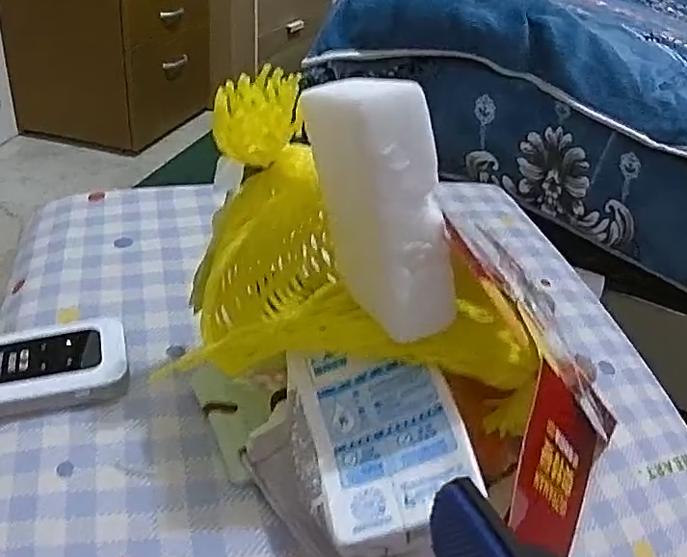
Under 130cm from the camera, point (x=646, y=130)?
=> yes
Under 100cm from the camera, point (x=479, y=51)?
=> yes
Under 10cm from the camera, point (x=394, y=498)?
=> no
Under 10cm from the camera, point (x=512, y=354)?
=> no
